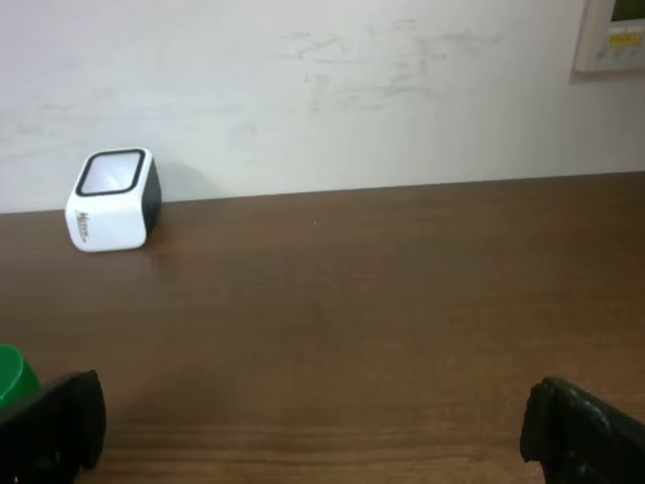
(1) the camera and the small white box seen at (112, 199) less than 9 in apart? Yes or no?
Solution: no
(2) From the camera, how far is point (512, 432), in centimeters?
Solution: roughly 28 cm
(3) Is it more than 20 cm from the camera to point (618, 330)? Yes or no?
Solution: yes
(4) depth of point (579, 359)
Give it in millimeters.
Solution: roughly 327 mm
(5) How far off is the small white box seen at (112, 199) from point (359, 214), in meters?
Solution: roughly 0.30 m
